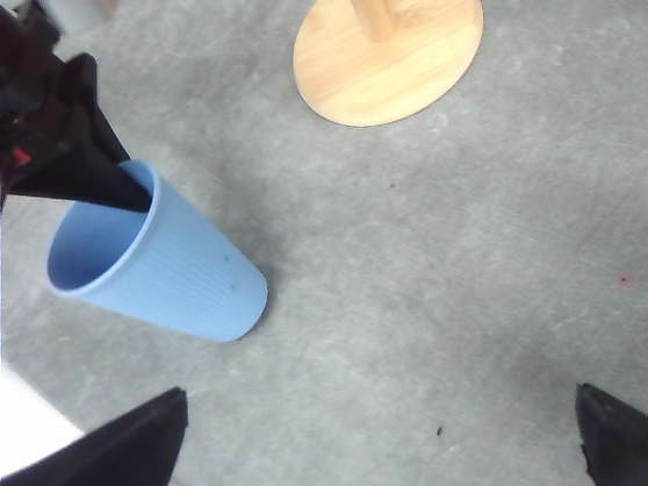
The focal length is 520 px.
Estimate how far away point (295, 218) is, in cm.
37.6
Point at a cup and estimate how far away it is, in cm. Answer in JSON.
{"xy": [158, 266], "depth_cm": 24.7}
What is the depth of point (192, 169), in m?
0.425
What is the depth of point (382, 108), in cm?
38.0
